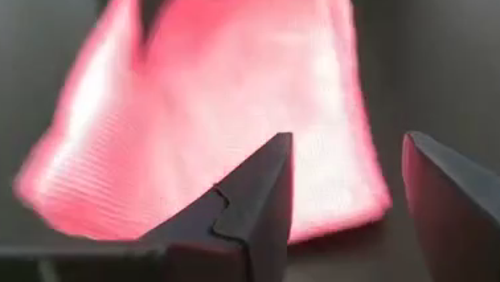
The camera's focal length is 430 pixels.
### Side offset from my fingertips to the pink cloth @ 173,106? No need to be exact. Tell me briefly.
For the pink cloth @ 173,106: 0.08 metres left.

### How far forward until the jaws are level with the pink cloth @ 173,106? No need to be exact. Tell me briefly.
About 0.11 metres.

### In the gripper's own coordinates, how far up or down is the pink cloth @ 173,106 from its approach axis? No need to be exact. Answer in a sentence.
Go 0.03 metres down.

